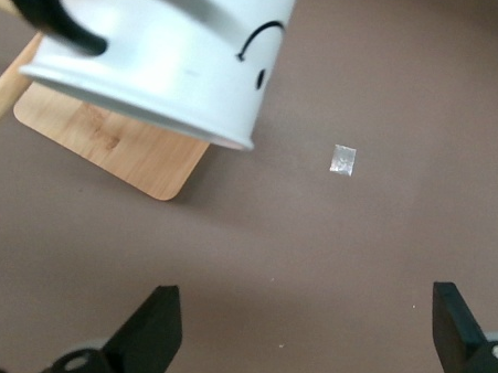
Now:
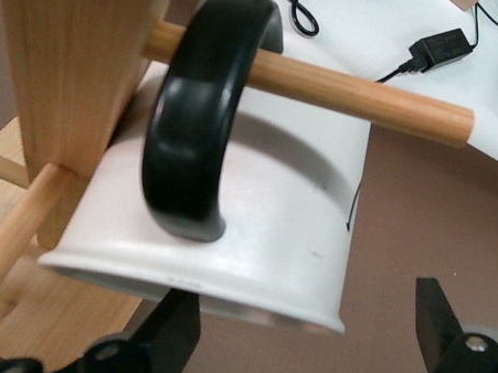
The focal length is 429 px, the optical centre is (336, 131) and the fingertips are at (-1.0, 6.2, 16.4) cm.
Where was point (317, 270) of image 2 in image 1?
[193, 85]
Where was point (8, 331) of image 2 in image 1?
[116, 158]
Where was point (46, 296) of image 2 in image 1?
[139, 135]
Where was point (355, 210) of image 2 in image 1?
[255, 47]
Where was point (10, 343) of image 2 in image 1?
[118, 167]
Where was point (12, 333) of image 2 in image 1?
[119, 160]
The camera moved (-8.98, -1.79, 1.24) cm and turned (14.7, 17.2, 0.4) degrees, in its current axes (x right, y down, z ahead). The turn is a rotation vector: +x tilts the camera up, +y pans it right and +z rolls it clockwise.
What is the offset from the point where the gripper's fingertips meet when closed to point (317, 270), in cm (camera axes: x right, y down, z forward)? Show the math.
Same point in image 1: (193, 85)
Lens distortion: small
Without the rotation = (193, 85) rotated by (-14.7, -17.2, -0.4) degrees = (26, 200)
Disparity in x = 26 - 317 = -291 px
Pixels from centre = 26 - 336 = -310 px
Depth = (focal length × move right - pixels from centre × move ahead) / disparity = (429 × (-8.98) - (-310) × 1.24) / (-291) = (-3852.42 - (-384.4)) / (-291) = -3468.02 / (-291) = 11.9 cm
Right of the camera = (x - centre x) × depth / focal length = (317 - 336) × 11.9 / 429 = -0.5 cm
Down from the camera = (y - centre y) × depth / focal length = (270 - 131) × 11.9 / 429 = 3.9 cm
From the fingertips = (right, down, depth) - fingertips = (-0.5, 3.9, 11.9) - (-1.0, 6.2, 16.4) = (0.5, -2.3, -4.5) cm
Is that point where the fingertips would close? no
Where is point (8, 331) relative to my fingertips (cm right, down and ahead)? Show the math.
Same point in image 1: (116, 158)
Lens distortion: small
Without the rotation = (116, 158) rotated by (-14.7, -17.2, -0.4) degrees = (-105, 299)
Disparity in x = -105 - 8 = -113 px
Pixels from centre = -105 - 336 = -441 px
Depth = (focal length × move right - pixels from centre × move ahead) / disparity = (429 × (-8.98) - (-441) × 1.24) / (-113) = (-3852.42 - (-546.84)) / (-113) = -3305.58 / (-113) = 29.3 cm
Right of the camera ≈ -22.6 cm
Down from the camera ≈ 13.8 cm
From the fingertips = (right, down, depth) - fingertips = (-22.6, 13.8, 29.3) - (-1.0, 6.2, 16.4) = (-21.6, 7.6, 12.9) cm
Is that point where the fingertips would close? no
